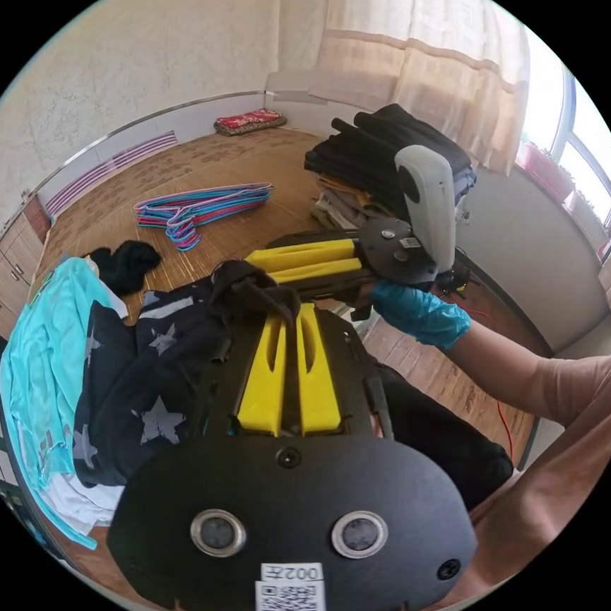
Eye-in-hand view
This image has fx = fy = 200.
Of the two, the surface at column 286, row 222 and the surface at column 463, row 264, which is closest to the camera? the surface at column 286, row 222
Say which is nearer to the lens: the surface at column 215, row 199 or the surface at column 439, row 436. the surface at column 439, row 436
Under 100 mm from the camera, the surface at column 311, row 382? yes
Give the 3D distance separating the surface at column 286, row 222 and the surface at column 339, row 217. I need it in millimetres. around 163 mm
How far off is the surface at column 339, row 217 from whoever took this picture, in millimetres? around 506 mm
